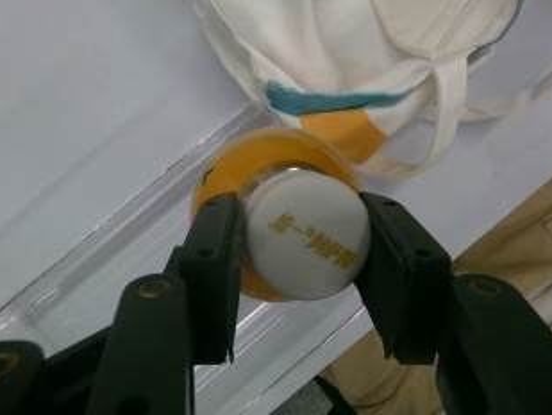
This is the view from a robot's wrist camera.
Prompt: is the white cap at pixel (309,231) over 7 cm wide
Response: no

Prompt: How far back from the lens is the bag at pixel (356,58) in centimeters?
Response: roughly 32.4 cm

Prompt: Give me the depth of the white cap at pixel (309,231). (Unit: centimeters)
Response: roughly 9.1 cm

